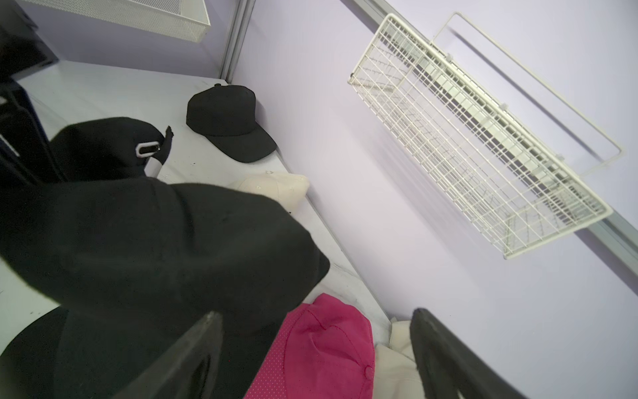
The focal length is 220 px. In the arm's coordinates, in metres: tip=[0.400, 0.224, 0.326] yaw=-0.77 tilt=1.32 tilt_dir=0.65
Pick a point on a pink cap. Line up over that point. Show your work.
Pink cap: pixel (320, 358)
Spot straight below the gripper: below the picture
Offset right in the picture ≈ 0.151 m
Offset up in the picture ≈ 0.051 m
Picture right, in the arm's axes = (cos(yaw), sin(yaw)) = (cos(-0.77), sin(-0.77)) = (0.718, -0.696)
Picture up, in the arm's axes = (-sin(yaw), cos(yaw)) = (0.696, 0.718)
Move = offset right × picture right + offset up × picture up = 0.151 × (0.718, -0.696) + 0.051 × (0.696, 0.718) = (0.144, -0.068) m
Target = tip + move = (0.400, 0.224) + (0.144, -0.068) = (0.544, 0.156) m
Length of the move = √(0.144² + (-0.068)²) = 0.159 m
Lined up to begin with (within 0.02 m)? 0.159 ≥ 0.02, so no
